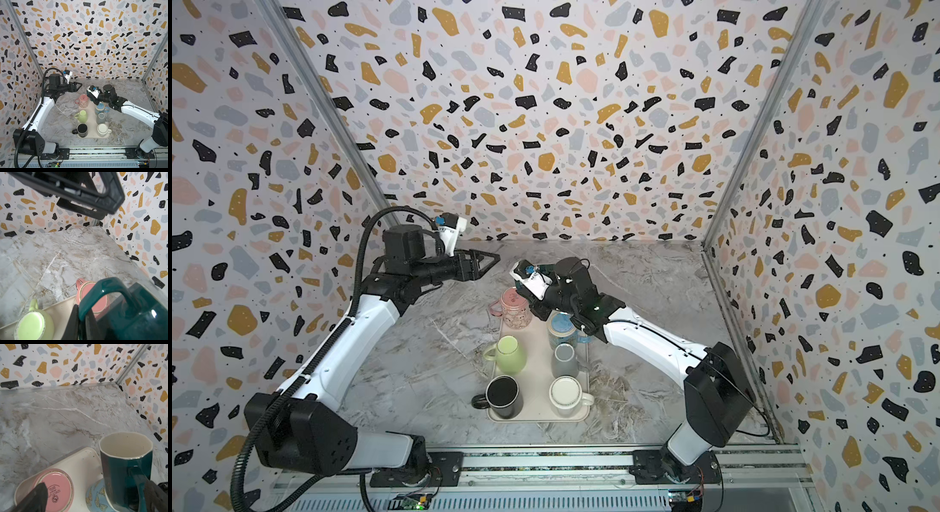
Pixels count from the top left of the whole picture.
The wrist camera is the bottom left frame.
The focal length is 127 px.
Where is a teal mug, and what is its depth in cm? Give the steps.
Position in the image: (125, 470)
Opposite edges: (103, 473), (150, 474)
Apparent size = √((150 − 103)² + (474 − 473)²) = 47 px
Actual size ≈ 6.9 cm
Distance from the camera = focal length × actual size ÷ apparent size = 127 × 6.9 ÷ 47 = 18.6 cm
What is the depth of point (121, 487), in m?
0.182
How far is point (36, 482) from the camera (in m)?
0.241
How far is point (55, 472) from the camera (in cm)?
26.8
